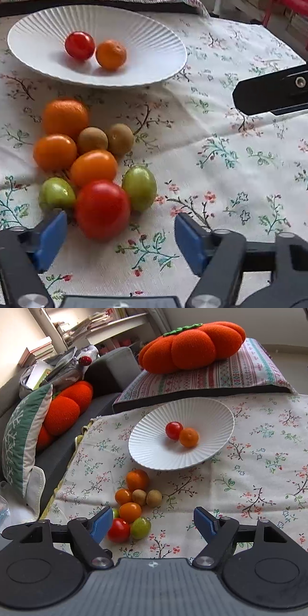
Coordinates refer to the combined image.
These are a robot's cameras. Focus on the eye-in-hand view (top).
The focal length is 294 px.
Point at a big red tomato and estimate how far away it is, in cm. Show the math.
Position in the image: (102, 208)
Opposite edges: (97, 180), (107, 241)
Apparent span = √((107 - 97)² + (241 - 180)²) = 62 px
Real span ≈ 4.1 cm
Depth = focal length × real span / apparent span = 294 × 4.1 / 62 = 19.4 cm
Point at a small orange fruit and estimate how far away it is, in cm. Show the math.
Position in the image: (111, 55)
Opposite edges: (99, 43), (122, 66)
Apparent span = √((122 - 99)² + (66 - 43)²) = 33 px
Real span ≈ 3.9 cm
Depth = focal length × real span / apparent span = 294 × 3.9 / 33 = 34.7 cm
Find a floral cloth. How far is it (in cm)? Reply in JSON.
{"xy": [247, 163], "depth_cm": 27.4}
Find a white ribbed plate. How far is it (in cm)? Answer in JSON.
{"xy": [35, 37], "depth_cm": 33.7}
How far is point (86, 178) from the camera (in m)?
0.216
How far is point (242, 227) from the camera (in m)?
0.221
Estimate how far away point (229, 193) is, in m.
0.243
